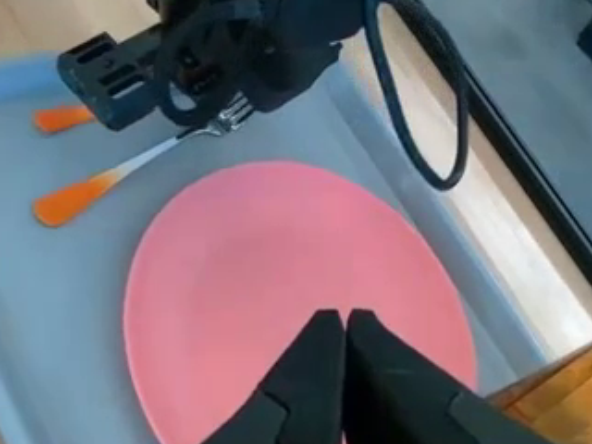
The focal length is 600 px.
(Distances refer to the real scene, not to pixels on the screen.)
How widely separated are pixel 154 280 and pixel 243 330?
0.211 feet

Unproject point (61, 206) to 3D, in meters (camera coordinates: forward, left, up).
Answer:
(0.366, 0.145, 0.010)

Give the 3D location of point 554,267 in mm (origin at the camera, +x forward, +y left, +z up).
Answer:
(555, -241, -43)

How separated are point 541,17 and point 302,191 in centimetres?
274.1

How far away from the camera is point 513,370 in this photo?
47.1cm

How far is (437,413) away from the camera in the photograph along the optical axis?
2.62 inches

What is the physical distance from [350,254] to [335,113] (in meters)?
0.143

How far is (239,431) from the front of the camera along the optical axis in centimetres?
6.2

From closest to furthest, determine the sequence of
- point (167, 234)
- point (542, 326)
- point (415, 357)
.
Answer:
point (415, 357)
point (167, 234)
point (542, 326)

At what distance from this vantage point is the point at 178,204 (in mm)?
386

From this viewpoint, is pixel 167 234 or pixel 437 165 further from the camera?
pixel 437 165

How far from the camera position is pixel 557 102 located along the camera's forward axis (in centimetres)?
246.3

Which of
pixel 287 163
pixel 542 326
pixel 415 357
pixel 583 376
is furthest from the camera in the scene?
pixel 542 326

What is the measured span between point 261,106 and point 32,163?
0.151 m

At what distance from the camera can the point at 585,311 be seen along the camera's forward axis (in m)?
0.545

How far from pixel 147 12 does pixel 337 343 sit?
450mm

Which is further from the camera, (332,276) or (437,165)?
(437,165)

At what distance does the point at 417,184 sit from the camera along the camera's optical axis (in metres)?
0.507

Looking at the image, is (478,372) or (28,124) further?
(478,372)

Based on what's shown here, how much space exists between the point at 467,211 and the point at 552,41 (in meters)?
2.521

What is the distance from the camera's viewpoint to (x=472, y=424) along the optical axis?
64 mm

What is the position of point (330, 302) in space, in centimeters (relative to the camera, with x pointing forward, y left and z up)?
(41.4, -2.4, -5.6)

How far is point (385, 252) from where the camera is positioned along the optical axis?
0.450 m
